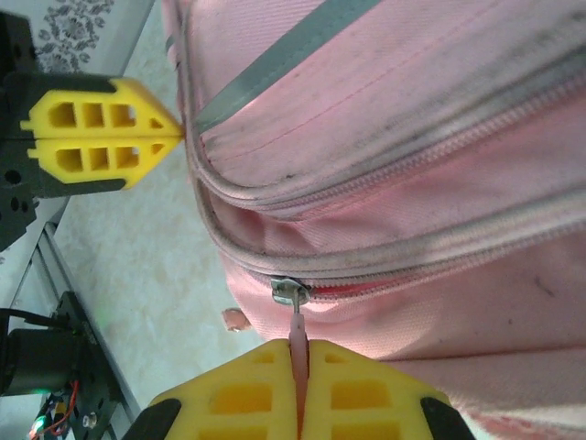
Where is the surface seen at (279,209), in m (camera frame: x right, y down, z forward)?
(-0.004, -0.005, 0.115)

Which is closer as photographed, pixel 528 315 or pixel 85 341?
pixel 528 315

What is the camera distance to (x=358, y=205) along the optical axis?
107 mm

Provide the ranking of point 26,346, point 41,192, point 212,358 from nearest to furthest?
1. point 41,192
2. point 212,358
3. point 26,346

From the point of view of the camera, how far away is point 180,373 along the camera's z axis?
27.9cm

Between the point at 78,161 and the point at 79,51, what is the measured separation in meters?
0.516

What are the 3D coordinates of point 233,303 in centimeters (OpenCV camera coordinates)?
(-4.4, 5.8, 26.1)

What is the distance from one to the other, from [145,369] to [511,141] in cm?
32.4

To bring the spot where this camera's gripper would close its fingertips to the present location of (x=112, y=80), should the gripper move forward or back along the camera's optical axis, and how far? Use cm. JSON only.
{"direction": "forward", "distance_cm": 6.3}

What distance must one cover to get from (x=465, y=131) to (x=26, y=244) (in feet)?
2.346

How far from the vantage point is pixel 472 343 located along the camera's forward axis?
0.103 metres

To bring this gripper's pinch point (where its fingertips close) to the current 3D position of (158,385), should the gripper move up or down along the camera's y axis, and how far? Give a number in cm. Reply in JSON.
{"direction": "down", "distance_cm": 9.7}

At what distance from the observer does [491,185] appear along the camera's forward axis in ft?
0.296

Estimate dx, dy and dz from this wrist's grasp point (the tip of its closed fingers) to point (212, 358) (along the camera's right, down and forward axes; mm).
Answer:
(-59, 63, 167)

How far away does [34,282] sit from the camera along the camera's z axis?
1.861ft

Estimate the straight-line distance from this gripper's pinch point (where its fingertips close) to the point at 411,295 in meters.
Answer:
0.040

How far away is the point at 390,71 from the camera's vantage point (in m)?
0.107

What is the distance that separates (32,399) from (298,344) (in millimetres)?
535

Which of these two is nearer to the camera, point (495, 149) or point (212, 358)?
point (495, 149)

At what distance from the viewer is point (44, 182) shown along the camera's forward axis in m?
0.157

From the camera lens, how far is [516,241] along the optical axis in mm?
86

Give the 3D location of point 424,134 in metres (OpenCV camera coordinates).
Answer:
(0.034, -0.023, 0.094)

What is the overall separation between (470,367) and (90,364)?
0.376m

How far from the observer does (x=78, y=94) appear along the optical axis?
0.150m

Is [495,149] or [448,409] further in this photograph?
[495,149]

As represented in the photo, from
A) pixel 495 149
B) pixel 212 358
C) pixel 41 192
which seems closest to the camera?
pixel 495 149

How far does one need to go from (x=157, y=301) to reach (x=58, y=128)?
0.208 metres
